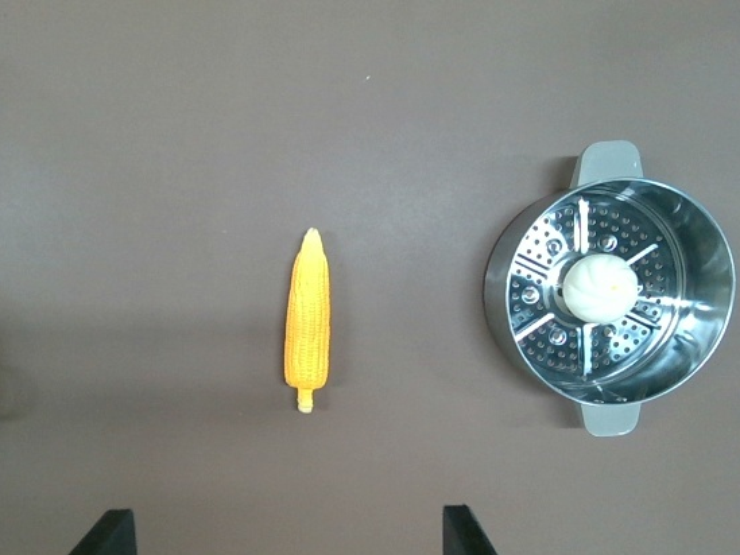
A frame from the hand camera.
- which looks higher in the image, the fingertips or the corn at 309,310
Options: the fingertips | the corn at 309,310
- the corn at 309,310
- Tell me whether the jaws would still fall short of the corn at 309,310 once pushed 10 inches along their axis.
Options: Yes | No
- Yes
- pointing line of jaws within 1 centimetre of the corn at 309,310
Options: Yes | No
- No
